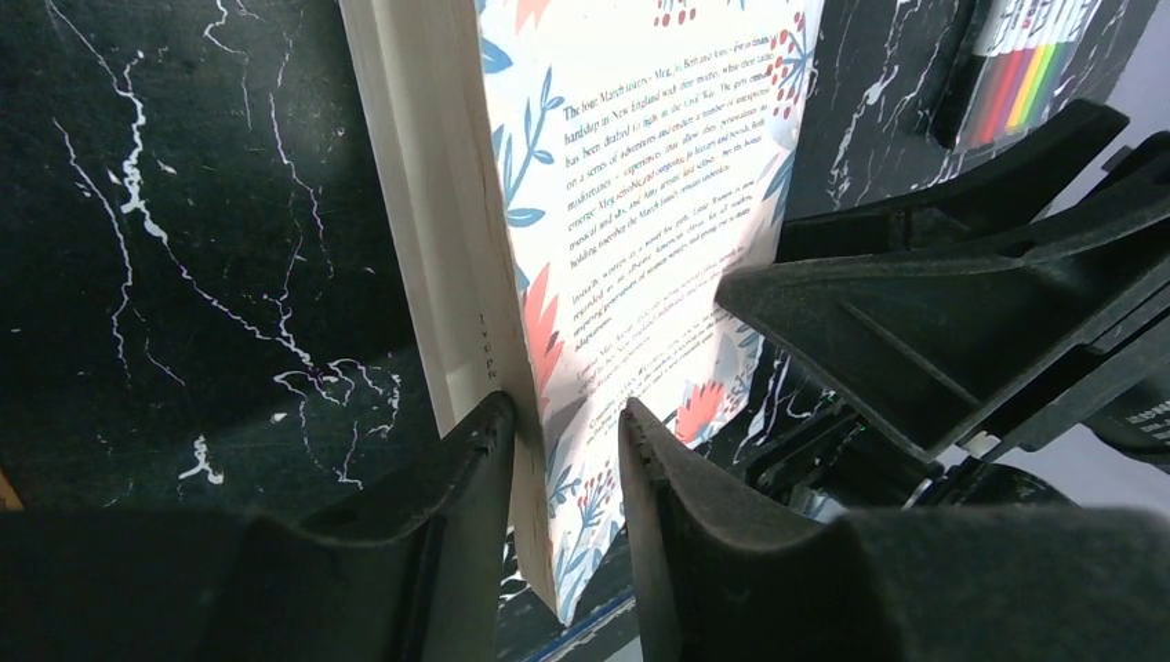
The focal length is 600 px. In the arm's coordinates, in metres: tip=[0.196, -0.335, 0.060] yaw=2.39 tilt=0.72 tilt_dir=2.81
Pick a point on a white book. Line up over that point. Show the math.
White book: at (587, 123)
Spot straight below the gripper: (564, 407)
Error right in the image ~ 0.011 m
Error up in the image ~ 0.066 m
Image right, in the arm's axes = (cos(yaw), sin(yaw)) = (cos(2.39), sin(2.39)) = (-0.731, 0.683)
Image up, in the arm's axes = (-sin(yaw), cos(yaw)) = (-0.683, -0.731)
Move = error right * image right + error up * image up = 0.011 * (-0.731, 0.683) + 0.066 * (-0.683, -0.731) = (-0.053, -0.041) m
New position = tip + move = (0.196, -0.335) + (-0.053, -0.041) = (0.143, -0.376) m
Length of the move = sqrt((-0.053)**2 + (-0.041)**2) = 0.067 m
Lined up already (within 0.02 m)? 0.067 >= 0.02, so no
